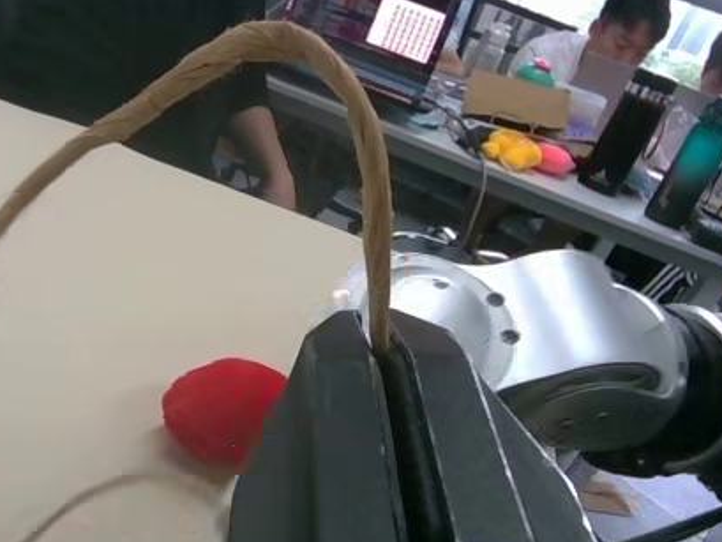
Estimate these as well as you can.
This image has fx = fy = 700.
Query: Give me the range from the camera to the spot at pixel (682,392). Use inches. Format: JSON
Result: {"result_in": 10.0}
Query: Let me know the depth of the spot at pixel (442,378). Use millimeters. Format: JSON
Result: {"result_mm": 75}
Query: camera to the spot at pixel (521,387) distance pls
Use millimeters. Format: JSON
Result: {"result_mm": 218}
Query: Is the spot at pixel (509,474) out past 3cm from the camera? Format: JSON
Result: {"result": true}
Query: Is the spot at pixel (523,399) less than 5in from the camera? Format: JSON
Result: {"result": false}
